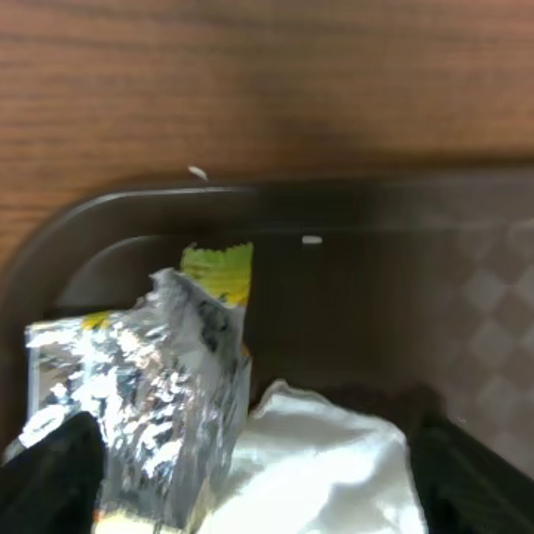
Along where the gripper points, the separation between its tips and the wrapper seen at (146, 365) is 0.040 m.
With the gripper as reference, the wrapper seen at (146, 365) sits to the left.
